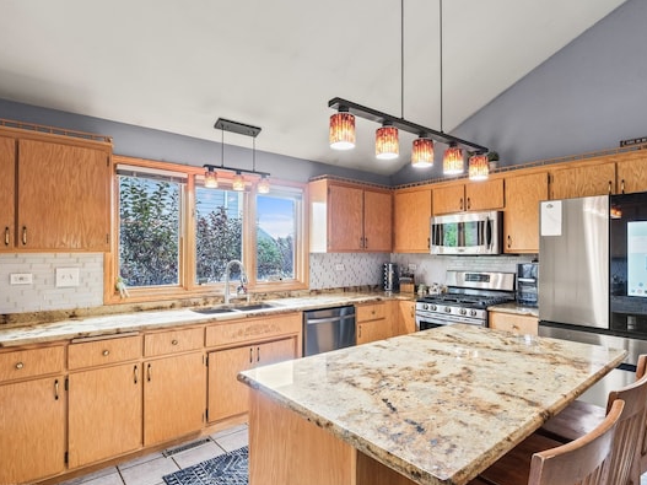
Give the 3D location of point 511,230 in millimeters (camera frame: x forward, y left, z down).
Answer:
(3658, -1767, -116)

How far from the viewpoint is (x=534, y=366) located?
1634 millimetres

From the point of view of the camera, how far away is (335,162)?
15.2ft

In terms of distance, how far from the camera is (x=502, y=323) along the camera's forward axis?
341 cm

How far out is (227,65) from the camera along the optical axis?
9.64 feet

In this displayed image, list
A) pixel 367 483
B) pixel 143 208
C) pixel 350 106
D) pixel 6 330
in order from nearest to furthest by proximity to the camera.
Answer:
pixel 367 483
pixel 350 106
pixel 6 330
pixel 143 208

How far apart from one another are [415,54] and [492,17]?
2.17ft

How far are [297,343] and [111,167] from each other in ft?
6.70

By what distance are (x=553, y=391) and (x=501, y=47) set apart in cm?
321

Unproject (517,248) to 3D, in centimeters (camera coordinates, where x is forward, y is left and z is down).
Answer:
(362, -180, 6)

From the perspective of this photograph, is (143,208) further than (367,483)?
Yes

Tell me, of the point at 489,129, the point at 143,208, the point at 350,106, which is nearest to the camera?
the point at 350,106

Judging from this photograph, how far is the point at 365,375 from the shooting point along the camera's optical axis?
1.55m

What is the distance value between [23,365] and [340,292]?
3.00 metres

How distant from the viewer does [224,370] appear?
3.13 m

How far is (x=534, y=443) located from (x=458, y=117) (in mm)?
3643

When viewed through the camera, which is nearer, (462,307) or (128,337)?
(128,337)

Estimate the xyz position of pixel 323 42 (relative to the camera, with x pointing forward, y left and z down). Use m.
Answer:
(2.93, 0.00, -1.48)

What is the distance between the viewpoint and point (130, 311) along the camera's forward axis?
10.8 feet

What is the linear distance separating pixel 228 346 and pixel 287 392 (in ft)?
6.27

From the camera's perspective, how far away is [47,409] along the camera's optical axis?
243 cm

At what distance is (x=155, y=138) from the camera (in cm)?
345
